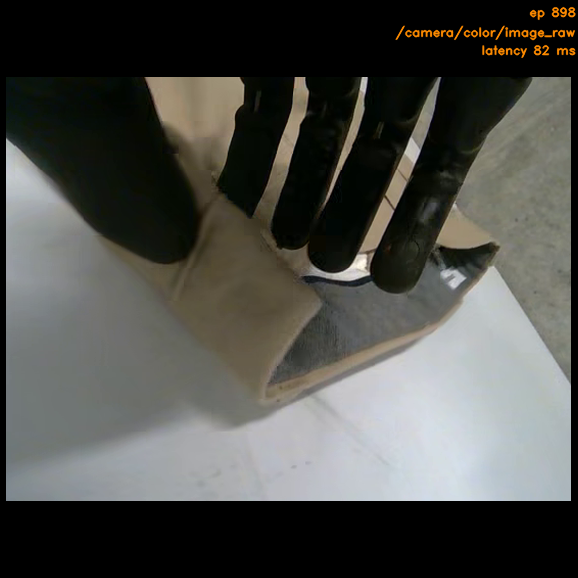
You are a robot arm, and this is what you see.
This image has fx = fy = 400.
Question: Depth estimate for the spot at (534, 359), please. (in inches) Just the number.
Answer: 18.1

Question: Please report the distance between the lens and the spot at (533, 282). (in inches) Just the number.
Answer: 22.0

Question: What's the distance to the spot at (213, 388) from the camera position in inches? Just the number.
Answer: 5.4

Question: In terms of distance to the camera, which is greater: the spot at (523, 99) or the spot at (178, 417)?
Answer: spot at (523, 99)

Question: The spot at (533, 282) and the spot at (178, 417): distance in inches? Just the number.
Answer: 22.5

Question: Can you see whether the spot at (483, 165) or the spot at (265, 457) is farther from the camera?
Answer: spot at (483, 165)

